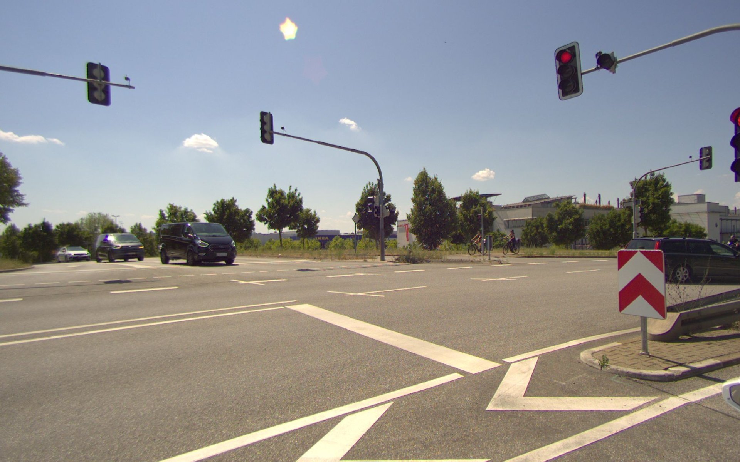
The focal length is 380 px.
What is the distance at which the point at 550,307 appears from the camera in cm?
761

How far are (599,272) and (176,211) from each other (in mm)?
61592

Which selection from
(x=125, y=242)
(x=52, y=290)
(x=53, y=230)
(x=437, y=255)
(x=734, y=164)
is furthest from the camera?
(x=53, y=230)

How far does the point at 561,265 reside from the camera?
687 inches

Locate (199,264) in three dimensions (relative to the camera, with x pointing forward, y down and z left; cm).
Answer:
(1593, 123, 726)

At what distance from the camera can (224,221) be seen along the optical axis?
57810 millimetres

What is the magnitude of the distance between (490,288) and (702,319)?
182 inches

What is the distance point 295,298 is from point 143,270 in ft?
26.6

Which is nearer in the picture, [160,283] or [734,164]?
[734,164]

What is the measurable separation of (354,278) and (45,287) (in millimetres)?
7568

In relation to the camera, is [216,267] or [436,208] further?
[436,208]

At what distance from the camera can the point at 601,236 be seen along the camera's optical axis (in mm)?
56882

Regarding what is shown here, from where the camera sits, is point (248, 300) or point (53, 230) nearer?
point (248, 300)

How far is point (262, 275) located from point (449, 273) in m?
6.34

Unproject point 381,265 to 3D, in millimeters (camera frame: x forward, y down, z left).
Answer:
(15586, 1271, -359)

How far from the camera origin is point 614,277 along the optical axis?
4.68m

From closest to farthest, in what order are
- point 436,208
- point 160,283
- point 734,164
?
1. point 734,164
2. point 160,283
3. point 436,208

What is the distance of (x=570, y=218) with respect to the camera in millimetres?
44767

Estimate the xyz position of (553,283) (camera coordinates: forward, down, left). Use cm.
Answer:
(1123, 141, -534)

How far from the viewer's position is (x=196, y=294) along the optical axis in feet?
27.3

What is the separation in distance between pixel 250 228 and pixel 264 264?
150ft

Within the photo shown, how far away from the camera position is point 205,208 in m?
57.1

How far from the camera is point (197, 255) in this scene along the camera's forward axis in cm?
1701
